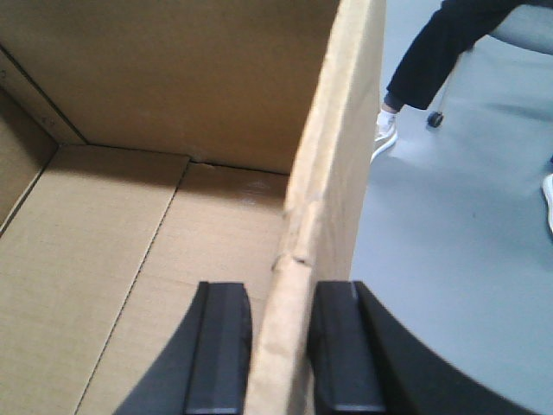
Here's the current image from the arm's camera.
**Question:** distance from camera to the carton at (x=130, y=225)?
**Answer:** ~34.5cm

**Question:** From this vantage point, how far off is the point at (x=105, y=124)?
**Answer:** ~38.8cm

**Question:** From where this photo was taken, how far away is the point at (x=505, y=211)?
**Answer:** ~106.5cm

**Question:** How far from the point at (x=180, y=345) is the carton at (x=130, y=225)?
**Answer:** ~28.0cm

